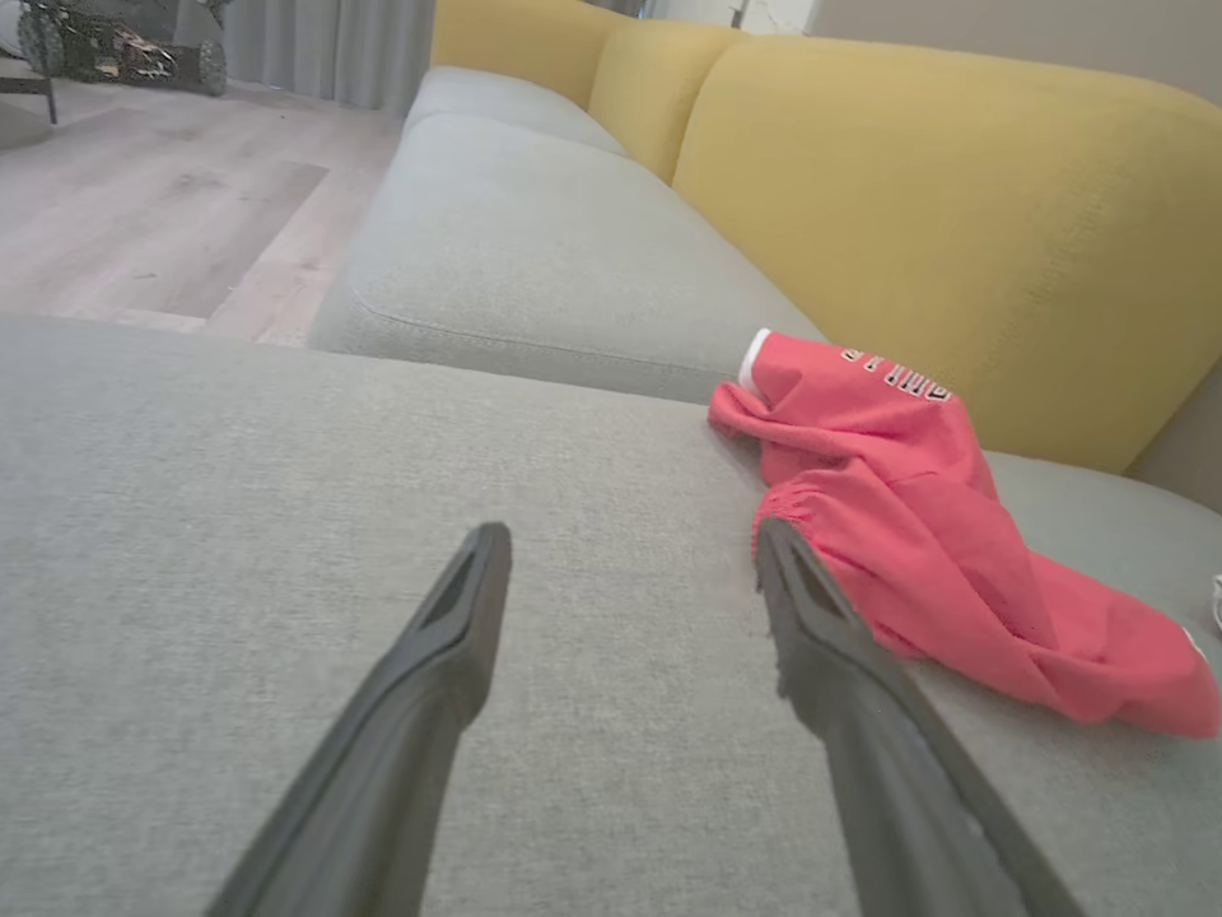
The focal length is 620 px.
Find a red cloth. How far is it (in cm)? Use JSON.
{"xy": [875, 473], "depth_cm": 26.3}
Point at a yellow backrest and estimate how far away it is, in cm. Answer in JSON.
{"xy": [1016, 218], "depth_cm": 57.4}
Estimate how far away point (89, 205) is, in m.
1.31
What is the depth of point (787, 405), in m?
0.33
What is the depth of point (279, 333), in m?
1.08
